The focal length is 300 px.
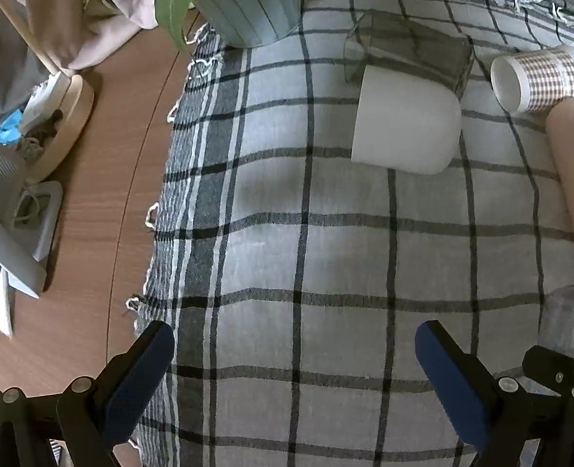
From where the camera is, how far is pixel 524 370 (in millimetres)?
110

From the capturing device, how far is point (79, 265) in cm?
24.8

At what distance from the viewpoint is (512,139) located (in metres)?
0.186

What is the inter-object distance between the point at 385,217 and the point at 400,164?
0.038 m

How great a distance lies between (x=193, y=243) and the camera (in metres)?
0.216

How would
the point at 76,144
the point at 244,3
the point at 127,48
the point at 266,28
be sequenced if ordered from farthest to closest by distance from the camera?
the point at 127,48
the point at 76,144
the point at 266,28
the point at 244,3

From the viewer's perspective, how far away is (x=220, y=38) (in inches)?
11.30

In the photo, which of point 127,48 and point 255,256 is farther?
point 127,48

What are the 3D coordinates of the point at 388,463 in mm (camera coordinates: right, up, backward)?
(67, -153, -144)

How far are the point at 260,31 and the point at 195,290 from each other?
0.253 meters

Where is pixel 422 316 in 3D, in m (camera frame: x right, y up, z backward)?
(0.086, -0.053, -0.170)

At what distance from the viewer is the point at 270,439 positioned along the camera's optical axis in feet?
0.544

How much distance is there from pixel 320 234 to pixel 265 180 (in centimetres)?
5.9

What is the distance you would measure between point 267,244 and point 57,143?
31.5 cm

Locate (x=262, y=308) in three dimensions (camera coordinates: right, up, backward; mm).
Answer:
(-17, -50, -193)

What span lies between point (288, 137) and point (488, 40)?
0.261 m

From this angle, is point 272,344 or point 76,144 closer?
point 272,344

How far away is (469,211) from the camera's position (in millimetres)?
180

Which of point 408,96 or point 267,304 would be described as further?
point 267,304

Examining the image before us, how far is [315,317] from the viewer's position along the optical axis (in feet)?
0.603

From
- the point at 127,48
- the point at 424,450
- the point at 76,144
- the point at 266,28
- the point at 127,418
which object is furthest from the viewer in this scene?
the point at 127,48

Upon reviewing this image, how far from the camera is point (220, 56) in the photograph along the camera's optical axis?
274mm

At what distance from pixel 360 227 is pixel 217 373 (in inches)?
5.56
